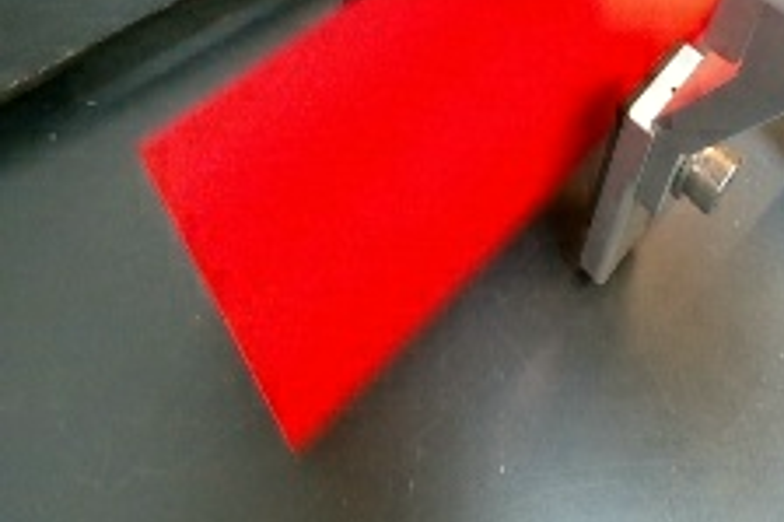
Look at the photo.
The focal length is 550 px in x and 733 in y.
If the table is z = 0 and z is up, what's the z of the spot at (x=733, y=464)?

0.000 m

